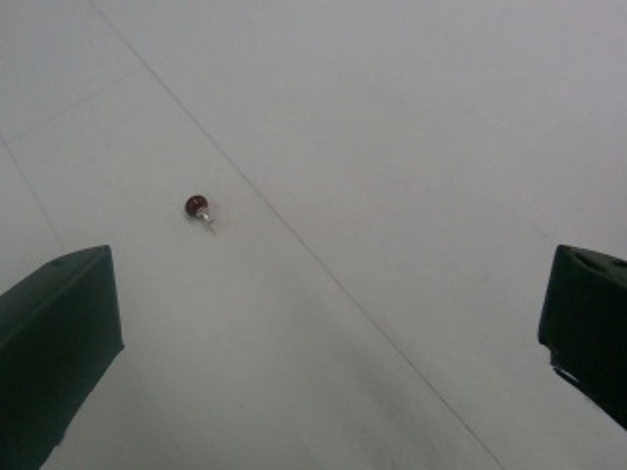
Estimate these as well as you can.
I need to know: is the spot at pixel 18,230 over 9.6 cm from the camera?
yes
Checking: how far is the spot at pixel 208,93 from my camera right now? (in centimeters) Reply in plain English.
23.9 cm.
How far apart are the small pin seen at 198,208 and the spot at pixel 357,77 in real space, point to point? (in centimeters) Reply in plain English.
~11.9 cm
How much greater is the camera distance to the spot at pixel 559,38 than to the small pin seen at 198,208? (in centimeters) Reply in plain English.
Just about 5.6 cm.
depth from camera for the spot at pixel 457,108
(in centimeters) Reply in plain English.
I'd say 23.1 cm.
